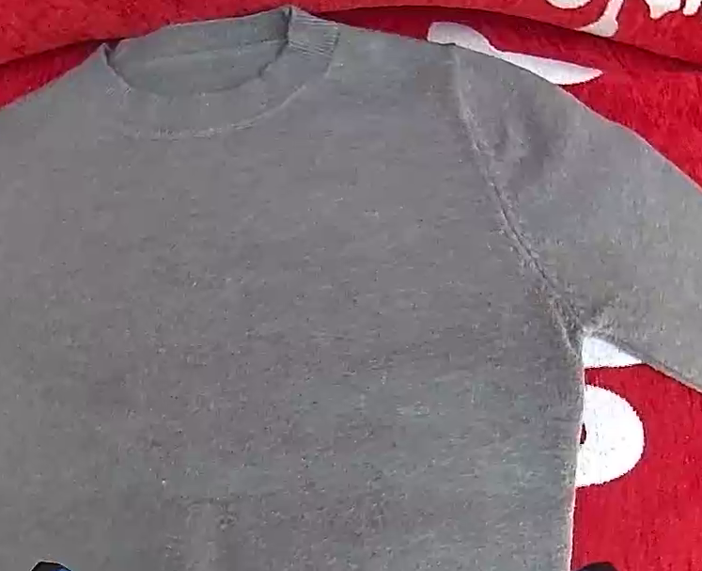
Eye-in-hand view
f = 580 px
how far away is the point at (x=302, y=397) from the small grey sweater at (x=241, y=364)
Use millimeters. roughly 40 mm
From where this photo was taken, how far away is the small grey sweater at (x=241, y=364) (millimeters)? roughly 323 mm
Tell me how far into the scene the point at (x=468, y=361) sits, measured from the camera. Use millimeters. roughly 325 mm
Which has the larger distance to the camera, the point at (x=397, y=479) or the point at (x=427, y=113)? the point at (x=427, y=113)
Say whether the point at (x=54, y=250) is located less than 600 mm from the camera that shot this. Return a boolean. true
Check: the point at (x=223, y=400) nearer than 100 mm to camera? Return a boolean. false
